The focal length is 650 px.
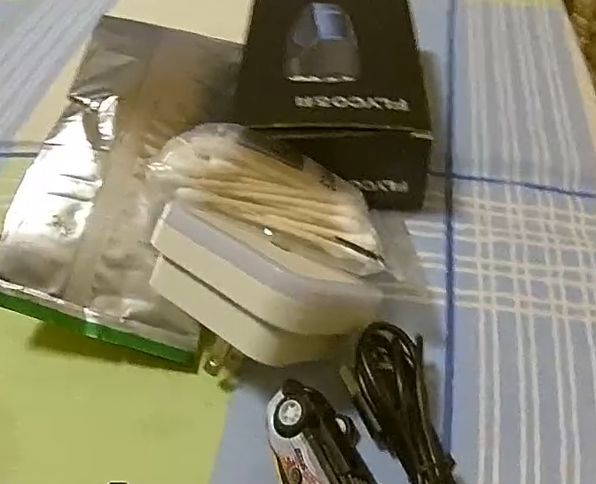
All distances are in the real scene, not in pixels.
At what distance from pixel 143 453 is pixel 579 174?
9.18 inches

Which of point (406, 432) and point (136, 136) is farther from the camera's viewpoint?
point (136, 136)

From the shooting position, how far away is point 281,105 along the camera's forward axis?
266 mm

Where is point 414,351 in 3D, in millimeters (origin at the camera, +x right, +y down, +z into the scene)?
(39, 35, 215)

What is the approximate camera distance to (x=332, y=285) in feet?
0.661

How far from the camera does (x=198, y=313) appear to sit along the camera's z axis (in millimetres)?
203

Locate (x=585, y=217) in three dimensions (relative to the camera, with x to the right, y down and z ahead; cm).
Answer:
(13.1, -1.4, 28.3)

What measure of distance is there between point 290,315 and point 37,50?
0.977 feet

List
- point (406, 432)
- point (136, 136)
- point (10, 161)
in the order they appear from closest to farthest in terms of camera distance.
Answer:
point (406, 432) < point (136, 136) < point (10, 161)

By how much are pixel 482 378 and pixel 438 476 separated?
0.172ft

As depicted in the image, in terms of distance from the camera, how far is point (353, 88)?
0.272 m

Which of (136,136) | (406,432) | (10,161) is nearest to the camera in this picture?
(406,432)

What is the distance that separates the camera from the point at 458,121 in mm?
326

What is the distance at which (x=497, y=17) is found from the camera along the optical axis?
1.302ft

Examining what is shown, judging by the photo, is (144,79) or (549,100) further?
(549,100)

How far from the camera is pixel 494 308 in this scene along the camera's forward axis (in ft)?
0.820

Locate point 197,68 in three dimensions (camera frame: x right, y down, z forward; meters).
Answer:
(-0.045, -0.081, 0.299)

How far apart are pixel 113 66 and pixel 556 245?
0.204m

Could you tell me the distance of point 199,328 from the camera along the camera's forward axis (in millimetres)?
235

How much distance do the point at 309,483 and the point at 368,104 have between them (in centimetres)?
15.1

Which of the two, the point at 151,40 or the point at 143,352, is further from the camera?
the point at 151,40

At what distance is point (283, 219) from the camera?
0.221 metres
